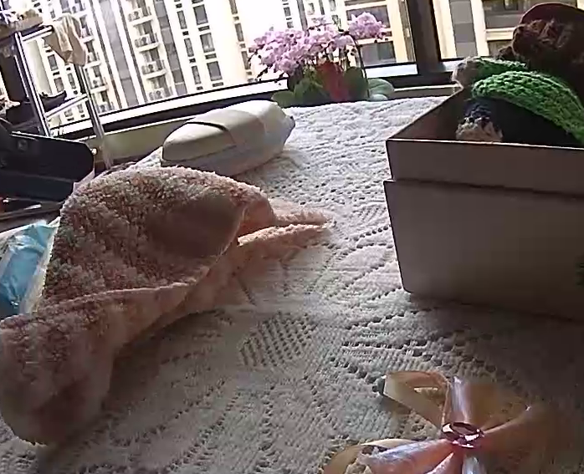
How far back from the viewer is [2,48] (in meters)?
2.220

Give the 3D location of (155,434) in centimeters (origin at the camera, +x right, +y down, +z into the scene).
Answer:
(-5.3, 7.1, 22.3)

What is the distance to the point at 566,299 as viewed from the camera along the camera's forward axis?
21.5 cm

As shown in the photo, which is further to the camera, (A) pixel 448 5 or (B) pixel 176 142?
(A) pixel 448 5

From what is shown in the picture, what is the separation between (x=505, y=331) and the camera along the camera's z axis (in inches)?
8.76

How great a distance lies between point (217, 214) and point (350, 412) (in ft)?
0.389

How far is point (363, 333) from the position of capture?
0.243 meters

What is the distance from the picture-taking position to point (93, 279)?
9.98 inches

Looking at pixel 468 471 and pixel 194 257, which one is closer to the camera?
pixel 468 471

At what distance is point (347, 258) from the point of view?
0.300 m

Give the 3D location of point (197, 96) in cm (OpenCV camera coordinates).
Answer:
(-39.3, -57.5, 249.6)

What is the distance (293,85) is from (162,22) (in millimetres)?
868

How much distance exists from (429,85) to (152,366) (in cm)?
192.3

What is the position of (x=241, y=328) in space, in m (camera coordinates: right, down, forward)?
(-0.022, 0.040, 0.271)

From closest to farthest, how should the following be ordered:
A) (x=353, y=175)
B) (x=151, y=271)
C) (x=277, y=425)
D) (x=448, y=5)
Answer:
(x=277, y=425) < (x=151, y=271) < (x=353, y=175) < (x=448, y=5)

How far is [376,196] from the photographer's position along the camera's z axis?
361mm

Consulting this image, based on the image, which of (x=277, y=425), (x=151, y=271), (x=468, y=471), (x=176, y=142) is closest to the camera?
(x=468, y=471)

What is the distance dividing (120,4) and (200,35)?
0.417 meters

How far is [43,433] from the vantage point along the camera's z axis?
8.75 inches

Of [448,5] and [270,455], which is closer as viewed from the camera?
[270,455]

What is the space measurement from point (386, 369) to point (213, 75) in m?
2.379

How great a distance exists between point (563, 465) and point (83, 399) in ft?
0.581

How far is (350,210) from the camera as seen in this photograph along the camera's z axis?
0.353 m
